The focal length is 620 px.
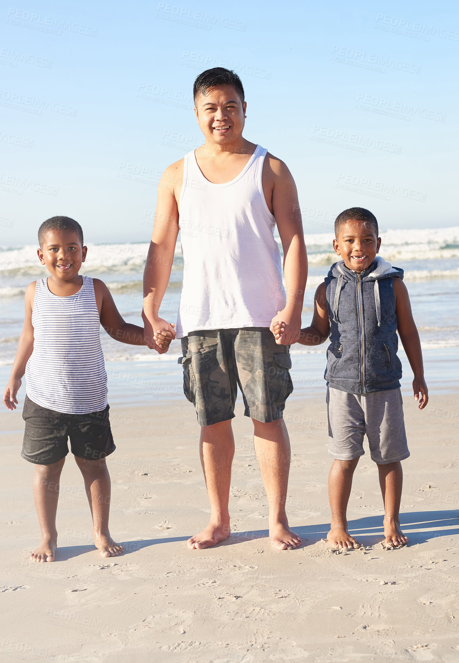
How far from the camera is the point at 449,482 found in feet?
11.8

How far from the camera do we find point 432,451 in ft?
13.6

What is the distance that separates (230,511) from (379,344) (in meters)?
1.23

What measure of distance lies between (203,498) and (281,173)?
183 centimetres

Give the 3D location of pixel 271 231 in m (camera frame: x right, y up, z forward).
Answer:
(0.20, 0.47, 2.92)

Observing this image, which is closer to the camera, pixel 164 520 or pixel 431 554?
pixel 431 554

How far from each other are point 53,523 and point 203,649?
1144 mm

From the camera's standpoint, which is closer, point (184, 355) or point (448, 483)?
point (184, 355)

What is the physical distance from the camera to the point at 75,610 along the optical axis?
230 cm

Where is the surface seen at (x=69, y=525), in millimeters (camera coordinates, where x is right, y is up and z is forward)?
(-823, -999, 3180)

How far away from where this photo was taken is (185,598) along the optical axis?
236 centimetres

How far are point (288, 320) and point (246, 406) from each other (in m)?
0.47

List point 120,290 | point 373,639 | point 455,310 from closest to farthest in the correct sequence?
point 373,639, point 455,310, point 120,290

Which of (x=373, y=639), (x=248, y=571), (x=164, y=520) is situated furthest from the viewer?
(x=164, y=520)

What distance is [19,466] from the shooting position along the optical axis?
13.3 feet

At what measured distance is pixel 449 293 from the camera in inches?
528

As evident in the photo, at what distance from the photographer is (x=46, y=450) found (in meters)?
2.82

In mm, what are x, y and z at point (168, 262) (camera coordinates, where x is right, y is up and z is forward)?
(-304, 340, 3057)

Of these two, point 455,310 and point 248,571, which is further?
point 455,310

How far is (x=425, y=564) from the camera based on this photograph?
2.60 m

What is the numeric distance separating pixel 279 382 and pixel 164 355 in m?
5.17

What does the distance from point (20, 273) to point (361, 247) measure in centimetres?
1900

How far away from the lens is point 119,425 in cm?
501
